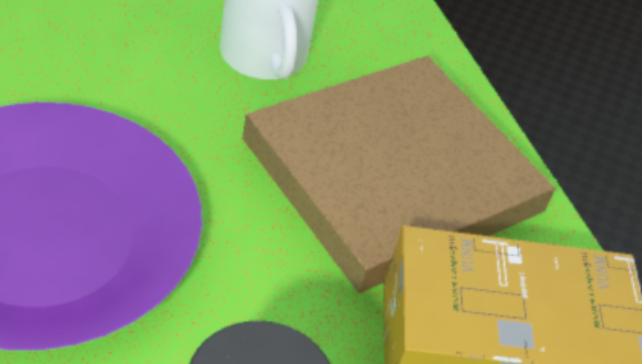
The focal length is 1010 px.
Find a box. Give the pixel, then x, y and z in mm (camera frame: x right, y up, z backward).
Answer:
[514,331], at (117, -90, -615)

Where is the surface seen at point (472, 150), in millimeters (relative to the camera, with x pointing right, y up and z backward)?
(115, 24, -770)

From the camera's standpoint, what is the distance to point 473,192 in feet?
2.427

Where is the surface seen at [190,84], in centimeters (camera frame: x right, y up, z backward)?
(-10.5, 7.8, -81.4)

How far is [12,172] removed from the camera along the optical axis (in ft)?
2.357

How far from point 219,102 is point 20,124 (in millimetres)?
156

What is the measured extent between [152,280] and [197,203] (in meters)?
0.068

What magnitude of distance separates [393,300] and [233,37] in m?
0.275

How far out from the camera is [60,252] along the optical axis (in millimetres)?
678

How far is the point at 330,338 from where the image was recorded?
66.9 cm

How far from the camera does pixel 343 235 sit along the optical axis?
0.693 meters

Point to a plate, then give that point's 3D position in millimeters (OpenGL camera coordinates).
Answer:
[34, 226], at (-195, -30, -690)

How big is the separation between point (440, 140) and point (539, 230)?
0.100m

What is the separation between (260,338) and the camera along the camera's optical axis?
0.496m

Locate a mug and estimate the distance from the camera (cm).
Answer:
(270, 9), 77.9 cm

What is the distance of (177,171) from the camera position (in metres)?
0.718

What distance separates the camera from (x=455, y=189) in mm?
739
